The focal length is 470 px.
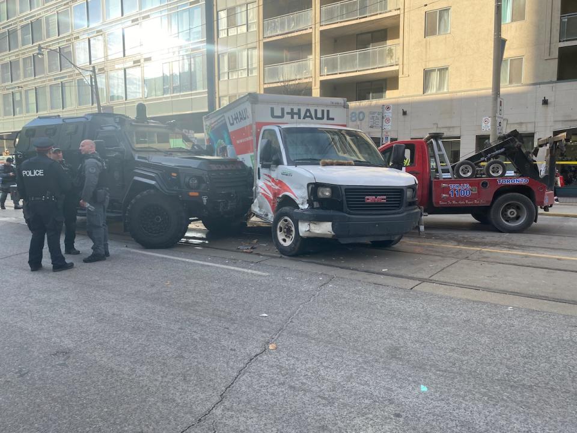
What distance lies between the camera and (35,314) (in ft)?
16.3

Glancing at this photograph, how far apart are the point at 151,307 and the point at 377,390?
2811 mm

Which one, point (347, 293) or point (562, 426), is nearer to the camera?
point (562, 426)

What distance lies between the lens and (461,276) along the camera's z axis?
6.31 m

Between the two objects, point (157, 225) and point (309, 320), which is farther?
point (157, 225)

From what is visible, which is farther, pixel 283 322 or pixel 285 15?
pixel 285 15

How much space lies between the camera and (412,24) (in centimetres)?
2445

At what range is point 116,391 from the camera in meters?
3.31

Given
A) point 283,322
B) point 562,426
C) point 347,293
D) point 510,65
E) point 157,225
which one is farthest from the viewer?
point 510,65

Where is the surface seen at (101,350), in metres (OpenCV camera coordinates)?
(-1.58, 1.14, 4.00)

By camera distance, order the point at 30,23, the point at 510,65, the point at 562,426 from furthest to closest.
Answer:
the point at 30,23
the point at 510,65
the point at 562,426

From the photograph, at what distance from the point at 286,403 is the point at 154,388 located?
38.1 inches

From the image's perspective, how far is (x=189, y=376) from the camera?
139 inches

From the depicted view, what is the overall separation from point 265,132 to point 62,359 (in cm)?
547

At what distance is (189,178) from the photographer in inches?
321

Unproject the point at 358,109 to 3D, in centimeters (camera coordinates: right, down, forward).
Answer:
(395, -602, 2672)

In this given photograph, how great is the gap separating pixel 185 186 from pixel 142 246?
1.38 meters

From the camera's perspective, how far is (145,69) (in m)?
36.4

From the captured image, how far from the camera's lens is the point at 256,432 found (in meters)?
2.82

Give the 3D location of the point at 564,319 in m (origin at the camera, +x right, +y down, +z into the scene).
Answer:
(2.70, 1.01, 4.62)

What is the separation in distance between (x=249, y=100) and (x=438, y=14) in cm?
1862

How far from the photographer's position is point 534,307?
503cm

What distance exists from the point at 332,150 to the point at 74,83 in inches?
1626
